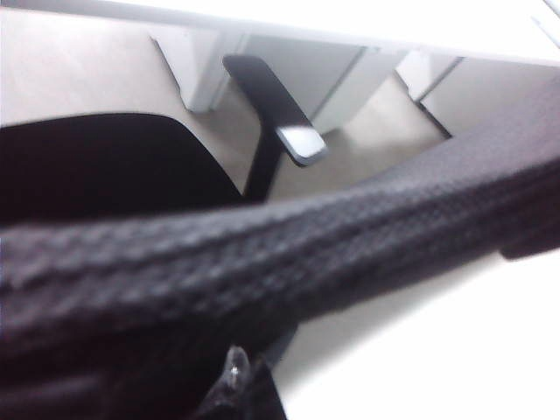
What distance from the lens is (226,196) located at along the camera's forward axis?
0.70 m

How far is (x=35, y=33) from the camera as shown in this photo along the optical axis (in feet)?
4.03

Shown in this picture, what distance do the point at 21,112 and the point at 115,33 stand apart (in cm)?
47.3

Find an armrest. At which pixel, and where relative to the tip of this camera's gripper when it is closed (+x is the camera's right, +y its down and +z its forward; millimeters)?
(280, 115), offset (-2, -195, 554)

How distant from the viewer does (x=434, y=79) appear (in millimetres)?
1961

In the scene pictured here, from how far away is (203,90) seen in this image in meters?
1.31

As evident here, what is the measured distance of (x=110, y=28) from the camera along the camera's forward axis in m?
1.38

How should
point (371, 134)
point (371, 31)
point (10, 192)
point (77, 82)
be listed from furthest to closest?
point (371, 134)
point (77, 82)
point (371, 31)
point (10, 192)

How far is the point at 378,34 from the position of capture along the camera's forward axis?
0.68 m

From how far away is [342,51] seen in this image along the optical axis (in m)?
1.22

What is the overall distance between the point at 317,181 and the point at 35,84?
918 millimetres

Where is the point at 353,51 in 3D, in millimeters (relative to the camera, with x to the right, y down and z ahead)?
(203, -490, 1221)

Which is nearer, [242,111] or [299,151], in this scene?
[299,151]

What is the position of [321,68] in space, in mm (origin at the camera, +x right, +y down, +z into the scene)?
(109, -457, 1277)

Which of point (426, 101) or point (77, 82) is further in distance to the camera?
point (426, 101)

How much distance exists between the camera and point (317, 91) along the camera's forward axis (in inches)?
52.75

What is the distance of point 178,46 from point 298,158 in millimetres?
890

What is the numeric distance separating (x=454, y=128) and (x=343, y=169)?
79.3cm

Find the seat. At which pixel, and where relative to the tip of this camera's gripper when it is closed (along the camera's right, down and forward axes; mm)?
(106, 167), offset (-252, -101, 481)
